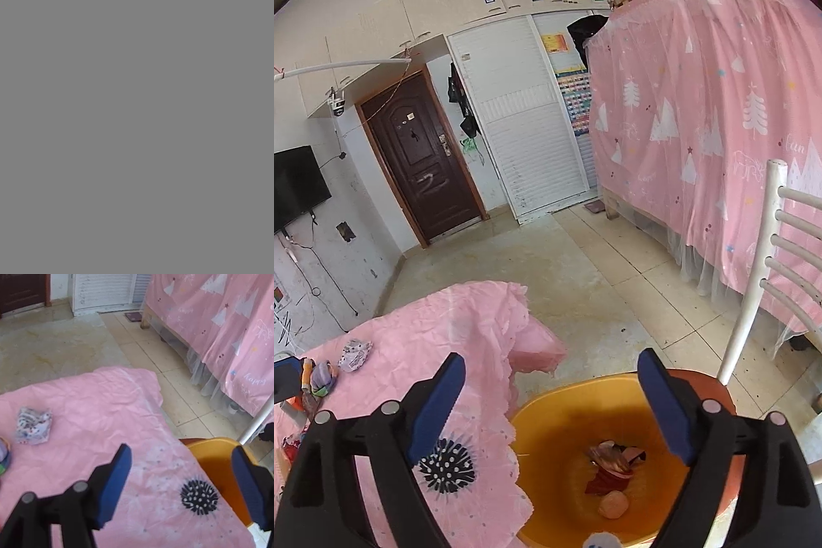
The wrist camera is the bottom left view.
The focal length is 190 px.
Q: Checking: how far is the crumpled patterned paper at (32, 426) from my camera right now? Roughly is fine.
A: 23 centimeters
Q: Now determine: the basin at (216, 456) or point (74, 336), which is farther from the camera?
A: point (74, 336)
Q: From where the camera is, is point (231, 493) the more distant one compared to point (107, 292)?
A: no
Q: How far is the basin at (216, 456) from point (231, 493)? Roughly is fine.
A: 13 centimeters
Q: Where along the depth axis is point (205, 409), counting from the camera? Roughly is fine.
A: 135 centimeters
Q: Is point (253, 330) nearer the camera than point (175, 296), or is it the reverse?
A: point (253, 330)
Q: What's the camera depth reading for point (254, 481)? Roughly is fine.
A: 7 centimeters
Q: Please determine how far apart the crumpled patterned paper at (32, 426) and point (254, 481) are. Roughly is fine.
A: 25 centimeters
